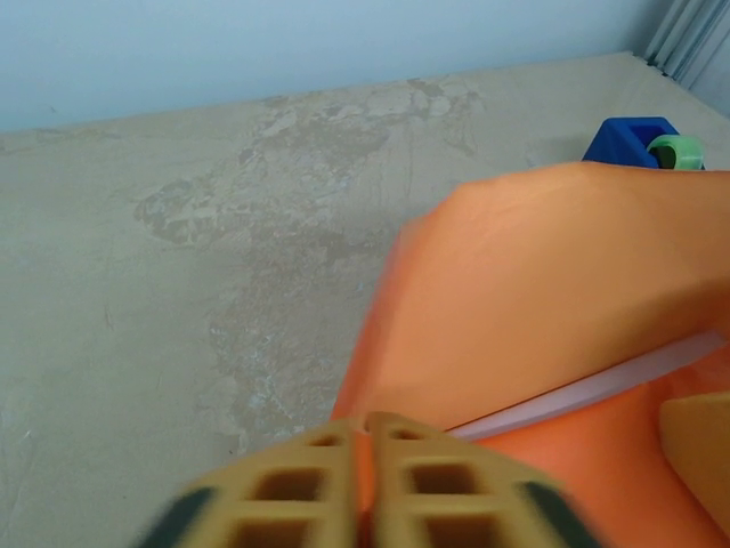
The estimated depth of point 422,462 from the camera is 0.071 metres.
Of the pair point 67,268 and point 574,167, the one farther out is point 67,268.
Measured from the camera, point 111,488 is 0.235 metres away.
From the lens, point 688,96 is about 0.556 metres away.
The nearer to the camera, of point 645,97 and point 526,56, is point 645,97.
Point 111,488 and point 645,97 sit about 0.665 metres from each other.
